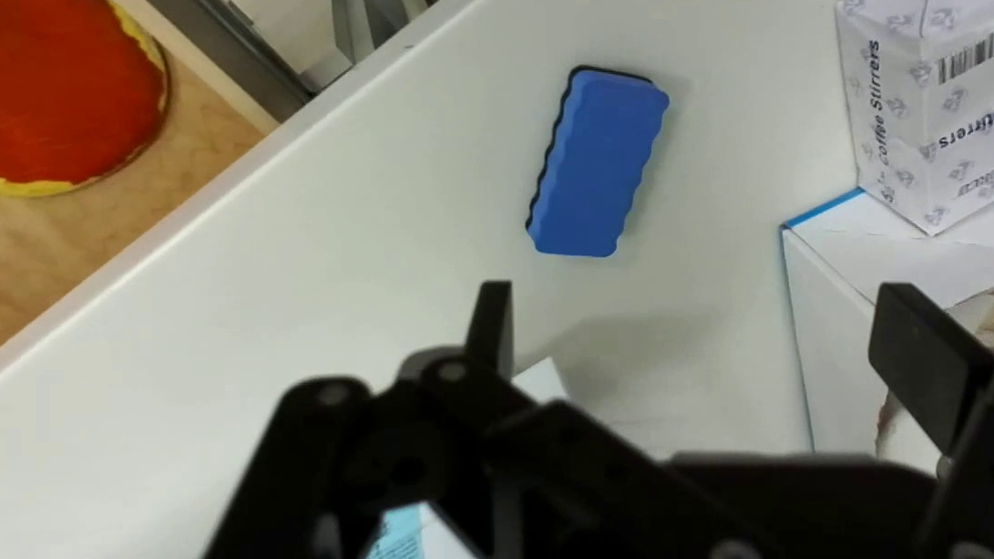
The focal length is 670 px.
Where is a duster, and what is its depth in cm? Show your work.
Location: (602, 160)
Edges: (566, 255), (624, 72)
Size in pixels = √((624 - 566)² + (255 - 72)²) = 192 px
Physical size ≈ 10.9 cm
Depth = focal length · physical size / size in pixels = 670 · 10.9 / 192 = 38.0 cm
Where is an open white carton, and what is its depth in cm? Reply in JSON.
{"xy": [835, 331], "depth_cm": 45.4}
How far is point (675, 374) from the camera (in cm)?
50.9
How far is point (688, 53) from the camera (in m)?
0.365
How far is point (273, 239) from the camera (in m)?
0.352
